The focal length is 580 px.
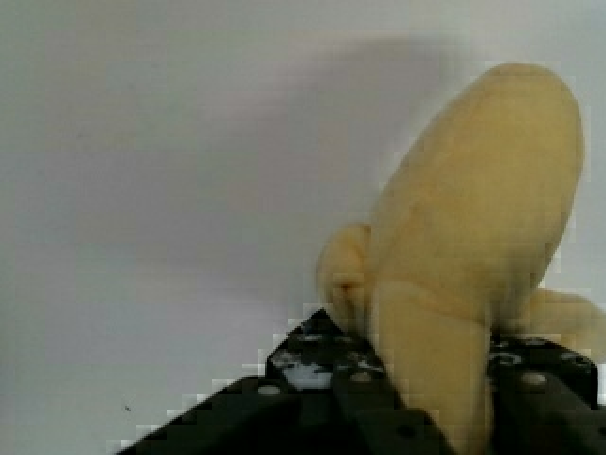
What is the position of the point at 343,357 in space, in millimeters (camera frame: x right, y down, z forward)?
(9, 28, 125)

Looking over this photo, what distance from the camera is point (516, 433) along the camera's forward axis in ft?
0.39

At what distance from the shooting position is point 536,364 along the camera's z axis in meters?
0.13

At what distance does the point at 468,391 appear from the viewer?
12.3 centimetres

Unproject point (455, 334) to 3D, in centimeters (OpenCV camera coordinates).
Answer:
(3.4, 2.4, 13.4)

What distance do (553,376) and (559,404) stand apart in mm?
12

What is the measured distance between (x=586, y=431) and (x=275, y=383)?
5.2 centimetres

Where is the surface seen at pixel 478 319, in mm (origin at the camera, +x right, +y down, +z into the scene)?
(42, 22, 144)

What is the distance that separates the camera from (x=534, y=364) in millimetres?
126

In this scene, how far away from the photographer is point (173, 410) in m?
0.19

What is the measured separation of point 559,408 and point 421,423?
3.2 cm

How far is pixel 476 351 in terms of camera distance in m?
0.13

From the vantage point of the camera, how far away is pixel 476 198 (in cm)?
15.1

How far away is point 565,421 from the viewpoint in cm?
9.9

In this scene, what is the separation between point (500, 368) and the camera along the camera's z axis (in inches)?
5.01
